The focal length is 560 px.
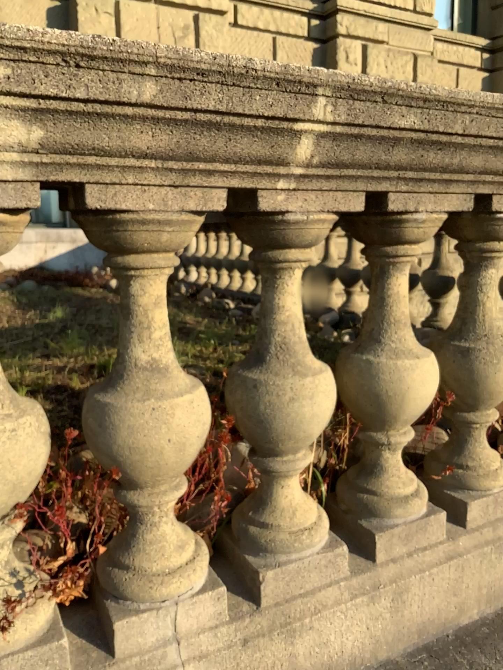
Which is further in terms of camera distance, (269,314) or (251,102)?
(269,314)

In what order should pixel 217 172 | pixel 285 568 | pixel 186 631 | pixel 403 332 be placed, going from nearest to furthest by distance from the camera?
pixel 217 172, pixel 186 631, pixel 285 568, pixel 403 332

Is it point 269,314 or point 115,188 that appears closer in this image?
point 115,188

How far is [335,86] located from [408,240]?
14.6 inches

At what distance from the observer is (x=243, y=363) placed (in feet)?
3.29

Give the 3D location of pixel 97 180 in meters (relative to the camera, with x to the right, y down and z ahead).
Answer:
(-0.20, -0.19, 0.73)

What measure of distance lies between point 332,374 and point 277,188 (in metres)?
0.46

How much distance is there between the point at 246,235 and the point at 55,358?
4.57ft

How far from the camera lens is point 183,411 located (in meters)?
0.85

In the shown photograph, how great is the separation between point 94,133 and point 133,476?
0.50 metres

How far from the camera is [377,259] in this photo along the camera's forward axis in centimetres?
109

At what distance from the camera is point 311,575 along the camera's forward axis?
102 centimetres

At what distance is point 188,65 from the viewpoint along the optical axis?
2.22 ft

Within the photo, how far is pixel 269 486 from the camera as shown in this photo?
3.41 feet

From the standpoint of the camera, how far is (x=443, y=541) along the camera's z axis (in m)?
1.17

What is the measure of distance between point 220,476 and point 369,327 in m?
0.41

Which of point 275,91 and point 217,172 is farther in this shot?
point 217,172

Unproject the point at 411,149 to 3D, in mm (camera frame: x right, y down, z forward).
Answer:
(261, -289, 910)

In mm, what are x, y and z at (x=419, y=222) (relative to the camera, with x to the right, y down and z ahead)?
(309, -193, 1030)

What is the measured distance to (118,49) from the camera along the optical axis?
625 mm

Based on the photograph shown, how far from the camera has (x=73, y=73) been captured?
62 cm

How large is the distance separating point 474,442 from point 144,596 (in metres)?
0.80

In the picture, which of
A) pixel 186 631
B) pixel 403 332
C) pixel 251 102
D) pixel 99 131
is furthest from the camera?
pixel 403 332
